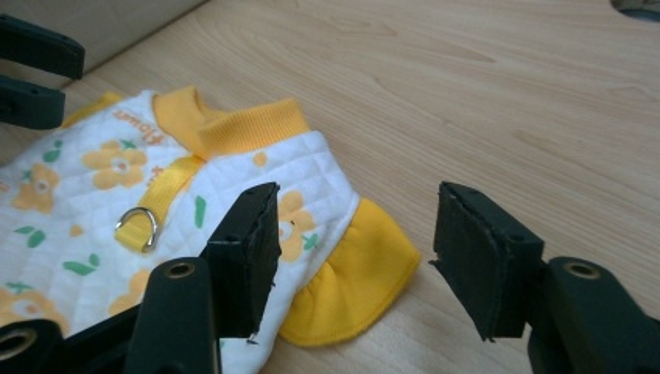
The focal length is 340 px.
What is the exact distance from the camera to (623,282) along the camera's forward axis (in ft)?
0.414

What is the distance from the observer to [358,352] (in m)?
0.126

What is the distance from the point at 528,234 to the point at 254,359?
0.086 metres

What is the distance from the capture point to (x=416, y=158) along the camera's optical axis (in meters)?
0.175

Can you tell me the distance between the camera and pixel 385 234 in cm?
13.6

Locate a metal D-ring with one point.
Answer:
(137, 226)

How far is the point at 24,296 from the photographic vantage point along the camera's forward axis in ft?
0.487

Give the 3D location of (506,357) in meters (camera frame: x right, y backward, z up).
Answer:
(0.063, -0.118, -0.060)

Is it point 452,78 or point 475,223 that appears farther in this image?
point 452,78

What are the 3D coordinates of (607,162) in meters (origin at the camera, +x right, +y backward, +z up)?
(0.131, -0.157, 0.012)

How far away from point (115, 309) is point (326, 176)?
0.340 feet

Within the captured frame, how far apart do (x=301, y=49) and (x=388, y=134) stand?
0.362ft

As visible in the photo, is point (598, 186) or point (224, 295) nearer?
point (224, 295)

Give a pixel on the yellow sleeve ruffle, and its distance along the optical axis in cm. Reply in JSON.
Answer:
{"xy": [351, 285], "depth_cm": 13.5}

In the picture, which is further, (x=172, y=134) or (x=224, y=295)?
(x=172, y=134)

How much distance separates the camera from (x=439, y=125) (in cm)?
18.6

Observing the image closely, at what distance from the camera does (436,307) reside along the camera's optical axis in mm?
131

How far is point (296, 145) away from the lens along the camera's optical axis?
0.494 feet

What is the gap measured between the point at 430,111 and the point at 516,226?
13.2 cm
